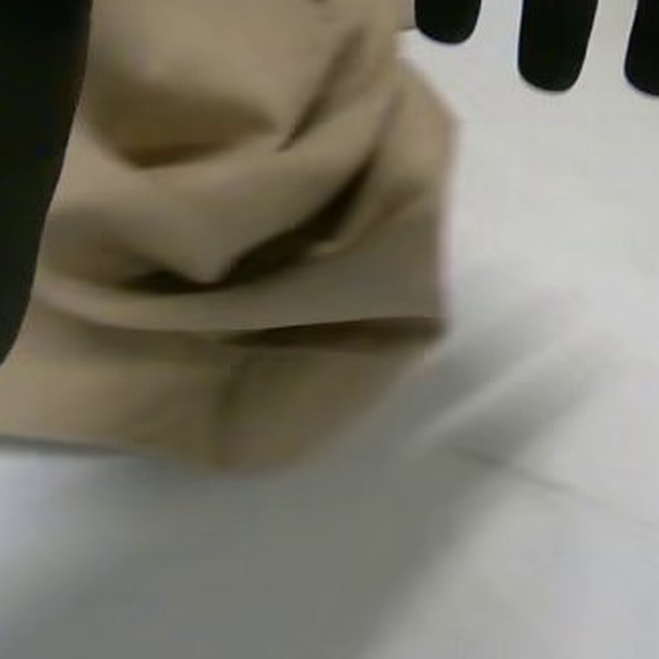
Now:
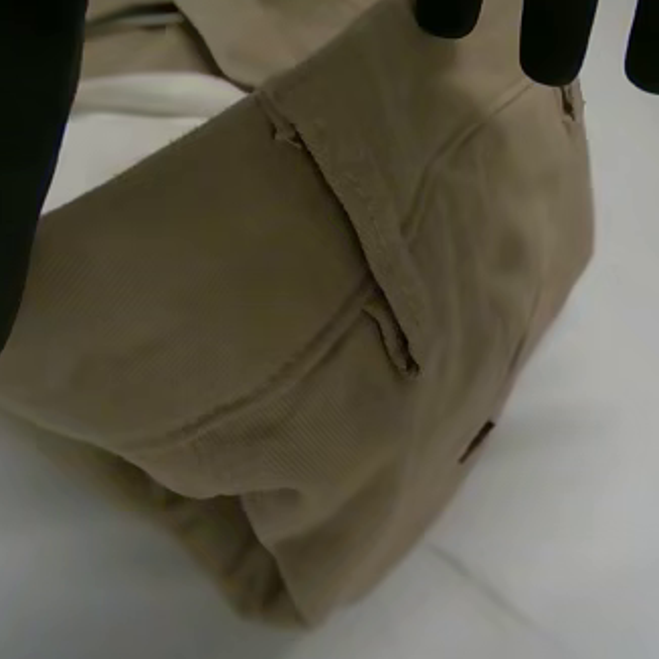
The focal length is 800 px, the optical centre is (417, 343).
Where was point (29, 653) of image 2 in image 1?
out of view
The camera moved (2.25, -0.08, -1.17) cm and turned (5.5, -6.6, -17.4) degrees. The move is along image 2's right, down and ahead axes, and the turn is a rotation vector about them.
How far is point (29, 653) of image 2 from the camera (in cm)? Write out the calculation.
Same point in image 1: out of view, so can't triangulate
Depth by eye ~ 17.0 cm
